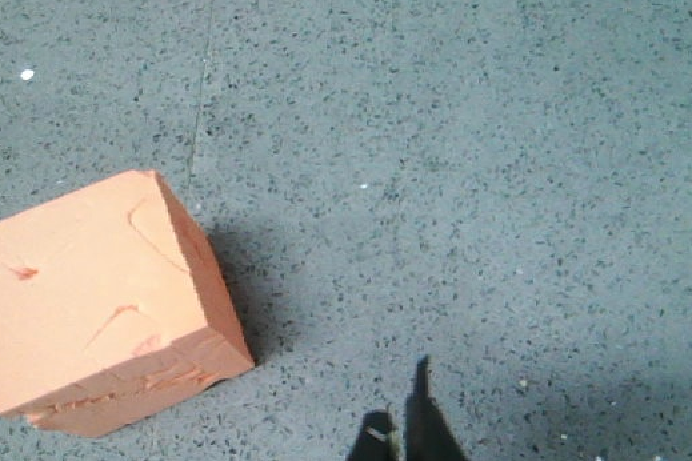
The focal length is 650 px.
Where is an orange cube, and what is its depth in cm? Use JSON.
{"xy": [96, 301], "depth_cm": 19.5}
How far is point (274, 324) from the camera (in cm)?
25.3
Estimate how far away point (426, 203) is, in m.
0.268
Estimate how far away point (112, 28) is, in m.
0.304
